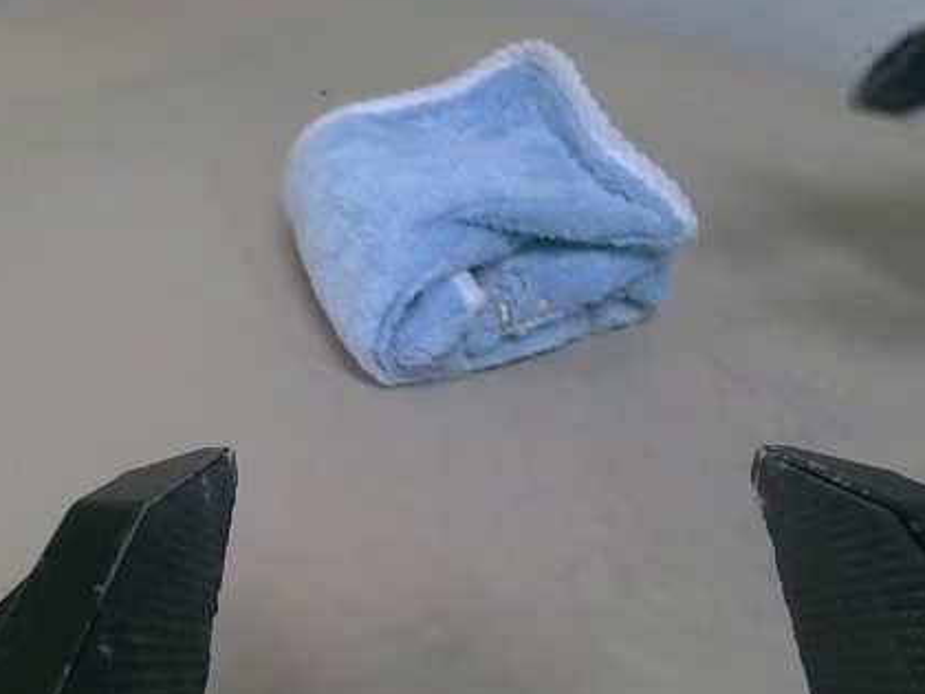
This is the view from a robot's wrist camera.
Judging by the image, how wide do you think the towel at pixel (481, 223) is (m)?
0.118 m wide.
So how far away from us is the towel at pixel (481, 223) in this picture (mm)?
Somewhere near 268 mm.
